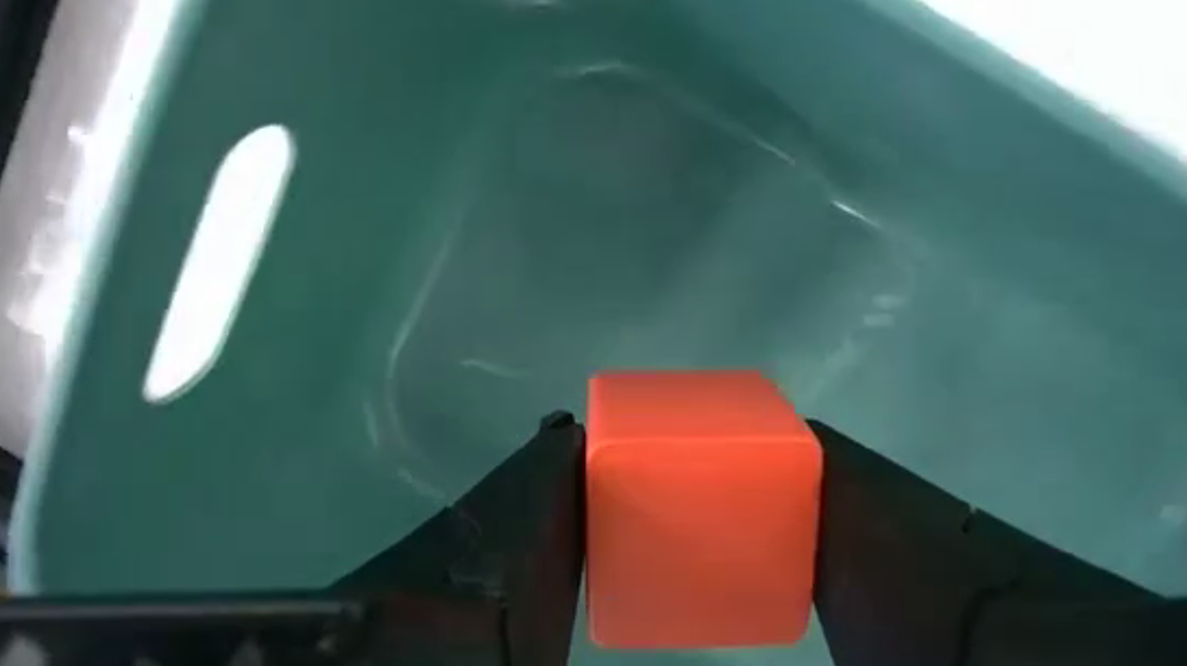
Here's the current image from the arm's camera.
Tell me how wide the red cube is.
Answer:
I'd put it at 0.030 m.
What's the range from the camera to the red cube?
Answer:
Roughly 0.088 m.
